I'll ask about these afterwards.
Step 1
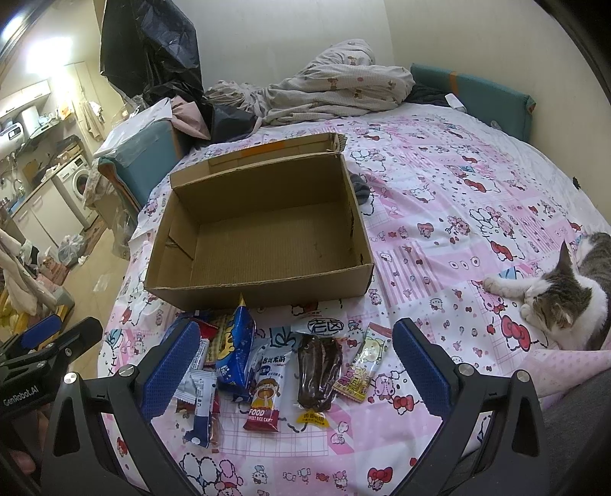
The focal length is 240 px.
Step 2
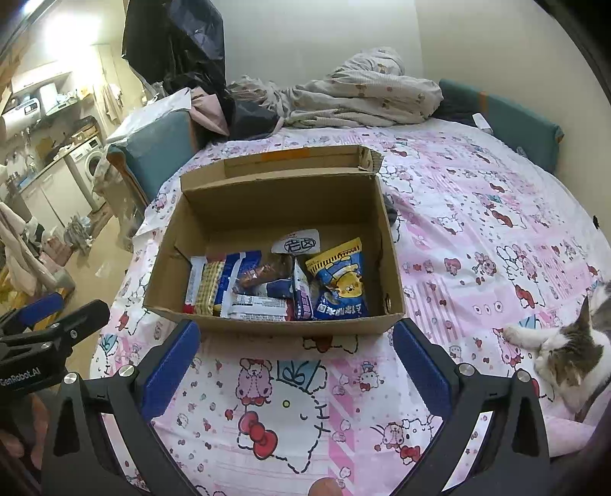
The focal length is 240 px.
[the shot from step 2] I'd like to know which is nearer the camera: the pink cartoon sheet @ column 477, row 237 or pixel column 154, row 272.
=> pixel column 154, row 272
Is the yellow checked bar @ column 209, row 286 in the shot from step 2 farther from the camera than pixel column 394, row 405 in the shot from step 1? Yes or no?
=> yes
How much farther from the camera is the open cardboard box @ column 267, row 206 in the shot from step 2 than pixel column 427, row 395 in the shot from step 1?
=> 273 millimeters
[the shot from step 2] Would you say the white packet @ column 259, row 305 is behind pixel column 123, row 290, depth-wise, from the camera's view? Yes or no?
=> no
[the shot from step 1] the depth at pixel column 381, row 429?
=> 177 millimeters
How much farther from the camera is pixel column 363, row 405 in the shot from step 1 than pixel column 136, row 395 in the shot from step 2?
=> 148 millimeters
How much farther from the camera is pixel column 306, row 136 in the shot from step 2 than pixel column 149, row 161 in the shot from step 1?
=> 200 millimeters
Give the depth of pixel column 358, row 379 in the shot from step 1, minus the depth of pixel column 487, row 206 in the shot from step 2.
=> -168 millimeters
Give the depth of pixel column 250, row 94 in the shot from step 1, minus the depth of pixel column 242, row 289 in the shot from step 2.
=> 839 millimeters
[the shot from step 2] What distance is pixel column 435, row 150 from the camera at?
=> 598 millimeters
